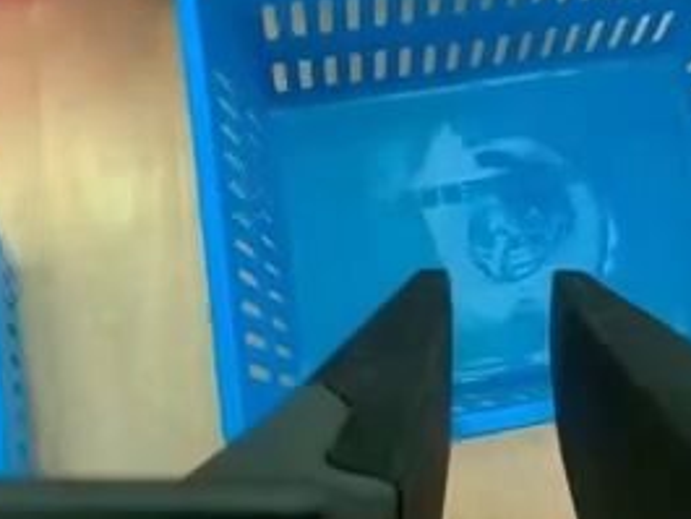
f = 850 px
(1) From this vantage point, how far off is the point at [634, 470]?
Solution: around 3.1 inches
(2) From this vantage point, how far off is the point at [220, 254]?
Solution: around 6.9 inches
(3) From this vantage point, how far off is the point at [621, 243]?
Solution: around 9.2 inches
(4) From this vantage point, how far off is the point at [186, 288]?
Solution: around 9.2 inches
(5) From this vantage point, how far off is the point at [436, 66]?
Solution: around 9.3 inches
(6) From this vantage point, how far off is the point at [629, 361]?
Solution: around 3.2 inches
